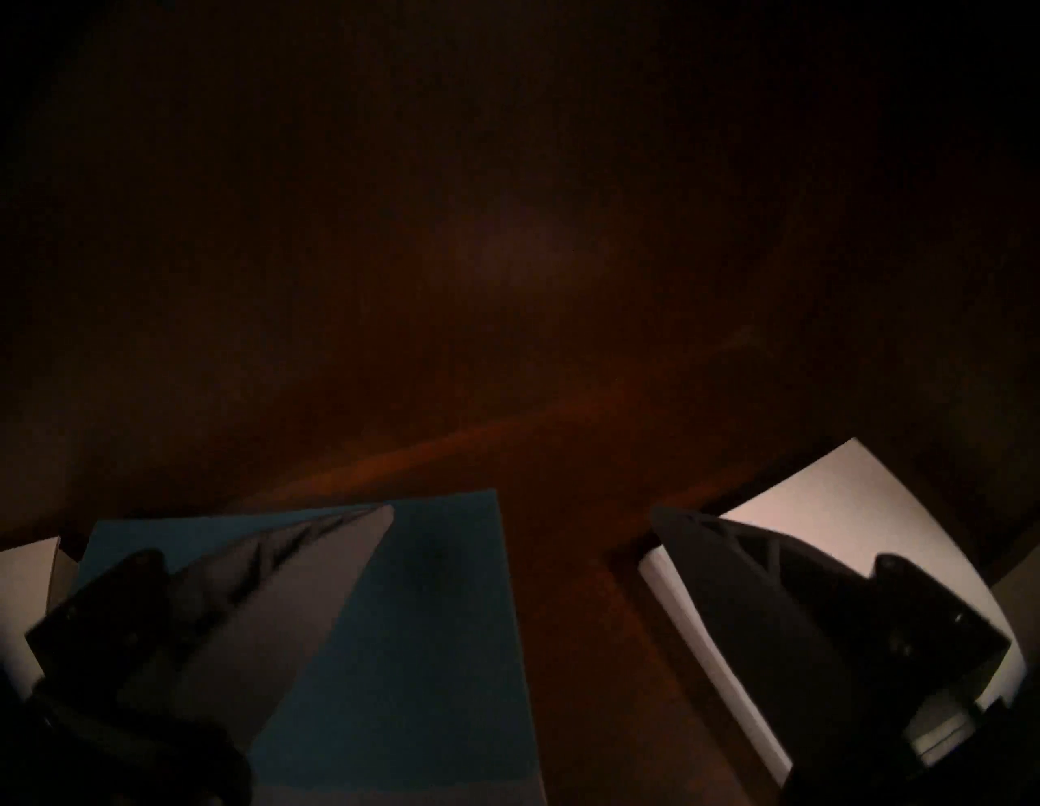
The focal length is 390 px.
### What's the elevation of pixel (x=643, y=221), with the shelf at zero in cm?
12.9

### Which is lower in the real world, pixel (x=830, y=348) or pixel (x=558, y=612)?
pixel (x=558, y=612)

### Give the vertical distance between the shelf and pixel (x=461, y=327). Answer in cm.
8.3

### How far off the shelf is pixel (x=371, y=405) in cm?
4.5

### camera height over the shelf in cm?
21.0

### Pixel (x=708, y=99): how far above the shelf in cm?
19.9

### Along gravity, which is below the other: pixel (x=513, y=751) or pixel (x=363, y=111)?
pixel (x=513, y=751)

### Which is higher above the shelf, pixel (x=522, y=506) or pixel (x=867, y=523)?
pixel (x=867, y=523)

